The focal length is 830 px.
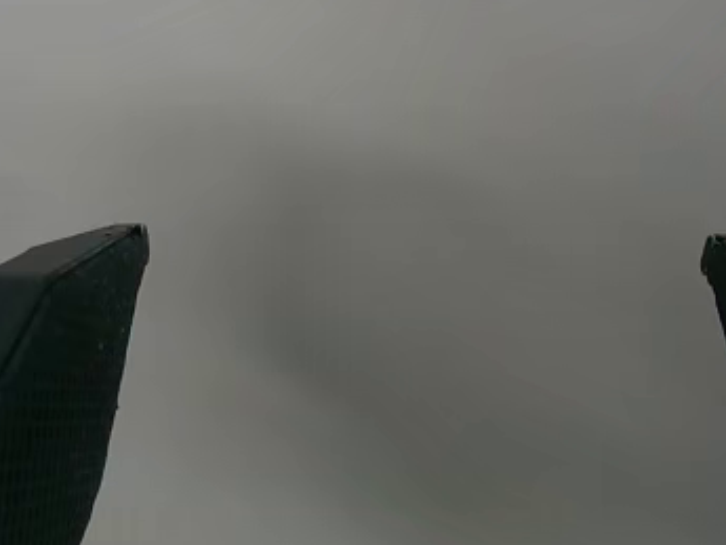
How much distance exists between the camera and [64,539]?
7.7cm

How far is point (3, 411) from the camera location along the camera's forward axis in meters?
0.065

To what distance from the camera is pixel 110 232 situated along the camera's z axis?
3.84 inches

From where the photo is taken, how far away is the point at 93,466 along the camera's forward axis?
0.086 meters

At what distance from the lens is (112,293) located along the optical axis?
0.297 ft

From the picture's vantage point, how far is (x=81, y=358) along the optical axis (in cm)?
8.0

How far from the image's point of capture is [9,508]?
0.217ft
